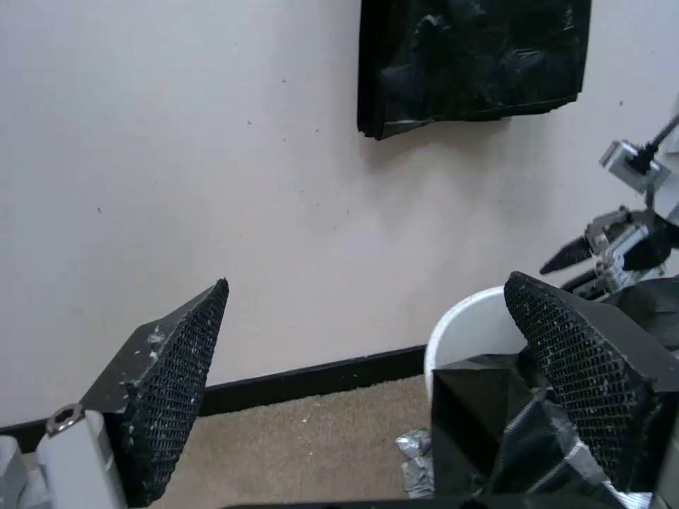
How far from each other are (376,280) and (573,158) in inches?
15.64

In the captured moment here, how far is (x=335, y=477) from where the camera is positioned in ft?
1.93

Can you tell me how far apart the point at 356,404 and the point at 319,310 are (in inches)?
6.54

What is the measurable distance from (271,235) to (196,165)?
15.1 centimetres

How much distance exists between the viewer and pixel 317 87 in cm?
54.6

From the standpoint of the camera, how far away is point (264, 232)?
0.61 metres

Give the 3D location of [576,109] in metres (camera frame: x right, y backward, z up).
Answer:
(0.414, -0.593, 0.192)

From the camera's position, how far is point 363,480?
579 millimetres

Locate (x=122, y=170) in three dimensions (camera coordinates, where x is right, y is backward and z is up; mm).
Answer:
(-351, -551, 104)

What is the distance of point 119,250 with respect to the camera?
59.1 cm

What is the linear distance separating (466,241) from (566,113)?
235 millimetres

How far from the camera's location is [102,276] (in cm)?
60.1

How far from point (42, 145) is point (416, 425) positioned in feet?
2.37

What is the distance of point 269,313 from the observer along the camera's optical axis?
66.2 centimetres

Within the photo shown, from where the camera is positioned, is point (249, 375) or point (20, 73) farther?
point (249, 375)

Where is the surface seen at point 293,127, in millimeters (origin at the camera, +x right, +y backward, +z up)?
(-75, -562, 158)

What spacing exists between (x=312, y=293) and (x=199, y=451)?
1.023 ft

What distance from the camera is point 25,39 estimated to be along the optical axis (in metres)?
0.48

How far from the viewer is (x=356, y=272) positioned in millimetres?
658

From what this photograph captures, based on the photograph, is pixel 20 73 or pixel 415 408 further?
pixel 415 408
